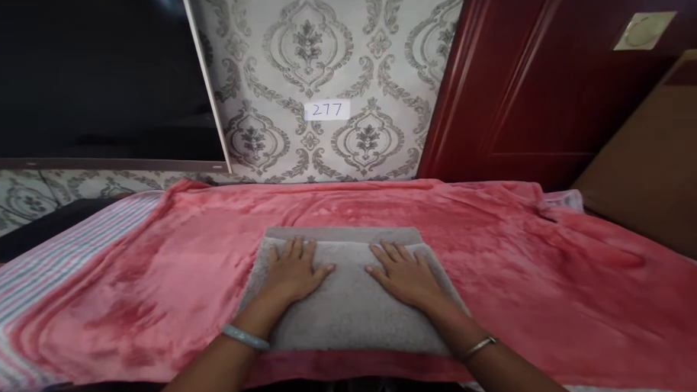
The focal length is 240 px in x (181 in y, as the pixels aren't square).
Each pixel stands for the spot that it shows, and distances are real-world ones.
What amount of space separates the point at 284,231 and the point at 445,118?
1.932 feet

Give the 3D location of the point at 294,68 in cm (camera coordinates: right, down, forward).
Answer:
(-13.9, -43.1, 59.2)

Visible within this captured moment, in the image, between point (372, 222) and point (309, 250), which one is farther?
point (372, 222)

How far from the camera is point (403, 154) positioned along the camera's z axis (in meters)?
0.807

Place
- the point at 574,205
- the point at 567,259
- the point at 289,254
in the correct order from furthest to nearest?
1. the point at 574,205
2. the point at 567,259
3. the point at 289,254

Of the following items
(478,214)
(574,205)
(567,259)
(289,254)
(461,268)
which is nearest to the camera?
(289,254)

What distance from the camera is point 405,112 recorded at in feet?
2.339

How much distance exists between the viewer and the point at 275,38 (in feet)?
1.783

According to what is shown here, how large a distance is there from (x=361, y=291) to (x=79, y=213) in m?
0.844

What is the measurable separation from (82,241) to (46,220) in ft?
0.677

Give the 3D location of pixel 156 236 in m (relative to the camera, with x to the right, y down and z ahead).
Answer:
(-0.457, 0.127, 0.534)

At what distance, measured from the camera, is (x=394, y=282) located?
442 mm

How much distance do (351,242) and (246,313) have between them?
0.863 ft

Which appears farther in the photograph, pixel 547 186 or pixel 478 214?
pixel 547 186

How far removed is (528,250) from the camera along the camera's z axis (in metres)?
0.609

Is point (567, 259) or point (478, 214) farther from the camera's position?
point (478, 214)

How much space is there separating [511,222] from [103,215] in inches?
44.19

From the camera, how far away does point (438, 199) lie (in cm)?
79.6

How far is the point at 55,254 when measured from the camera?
48.3cm

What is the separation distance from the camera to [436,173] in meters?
0.832

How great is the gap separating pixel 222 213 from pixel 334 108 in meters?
0.503

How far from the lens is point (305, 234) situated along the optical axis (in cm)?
54.6

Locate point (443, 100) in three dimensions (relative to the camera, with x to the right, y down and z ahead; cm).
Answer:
(25.2, -33.9, 68.3)
